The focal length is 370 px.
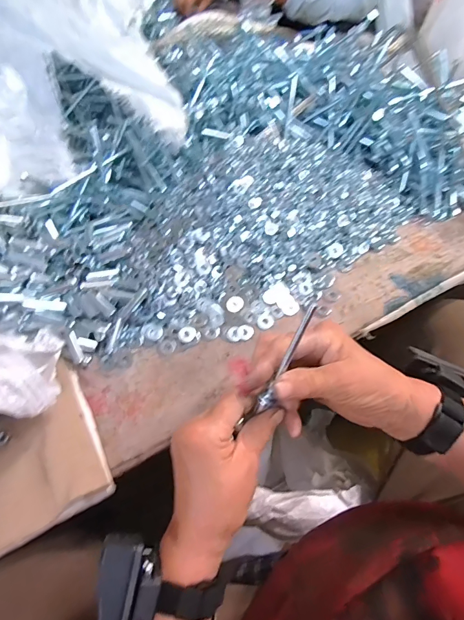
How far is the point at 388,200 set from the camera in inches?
21.35

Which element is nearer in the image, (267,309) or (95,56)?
(267,309)

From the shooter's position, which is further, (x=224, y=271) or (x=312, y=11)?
(x=312, y=11)

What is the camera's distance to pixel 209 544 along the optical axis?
0.28 meters

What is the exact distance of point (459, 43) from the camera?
3.367ft

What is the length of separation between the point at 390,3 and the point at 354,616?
140.2 centimetres

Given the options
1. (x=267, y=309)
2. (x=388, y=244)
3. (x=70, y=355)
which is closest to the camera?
(x=70, y=355)

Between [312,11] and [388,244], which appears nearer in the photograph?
[388,244]

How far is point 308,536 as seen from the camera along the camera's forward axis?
1.278 ft

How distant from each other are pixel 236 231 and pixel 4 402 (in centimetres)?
31.5

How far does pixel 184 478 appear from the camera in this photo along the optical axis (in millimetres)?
297

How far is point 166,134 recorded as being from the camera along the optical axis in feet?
1.66

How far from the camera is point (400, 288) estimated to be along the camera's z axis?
46.7 cm

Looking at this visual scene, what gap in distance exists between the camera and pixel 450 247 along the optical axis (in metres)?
0.50

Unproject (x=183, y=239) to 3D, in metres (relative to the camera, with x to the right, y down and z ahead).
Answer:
(-0.063, -0.092, 0.479)

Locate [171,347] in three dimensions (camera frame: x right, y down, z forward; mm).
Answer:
(-71, 43, 436)

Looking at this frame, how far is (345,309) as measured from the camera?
0.46 metres

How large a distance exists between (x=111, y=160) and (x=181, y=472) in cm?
46.5

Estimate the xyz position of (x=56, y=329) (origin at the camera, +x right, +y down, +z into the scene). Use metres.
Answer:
(-0.185, 0.020, 0.392)

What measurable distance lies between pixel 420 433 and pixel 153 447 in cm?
25.3

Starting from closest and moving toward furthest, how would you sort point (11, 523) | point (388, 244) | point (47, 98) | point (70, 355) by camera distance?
point (11, 523) < point (70, 355) < point (388, 244) < point (47, 98)

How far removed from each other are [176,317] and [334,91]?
43.8cm

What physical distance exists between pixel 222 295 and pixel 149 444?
0.19 m
